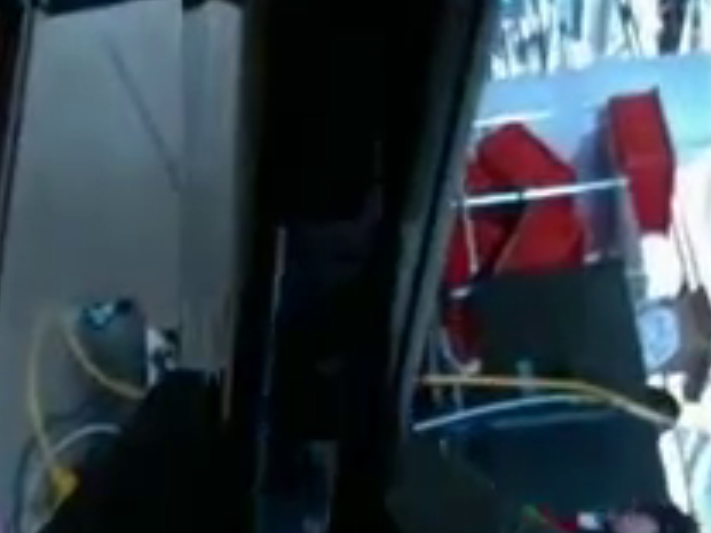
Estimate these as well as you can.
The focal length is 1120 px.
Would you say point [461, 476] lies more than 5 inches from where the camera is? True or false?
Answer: false
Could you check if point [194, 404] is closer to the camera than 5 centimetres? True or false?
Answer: false
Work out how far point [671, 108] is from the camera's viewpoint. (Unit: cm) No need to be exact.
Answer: about 432 centimetres
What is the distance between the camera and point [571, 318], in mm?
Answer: about 3726 millimetres
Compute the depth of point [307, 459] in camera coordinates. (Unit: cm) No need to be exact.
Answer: about 8 centimetres
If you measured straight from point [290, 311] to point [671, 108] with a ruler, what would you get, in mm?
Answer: about 4441 millimetres
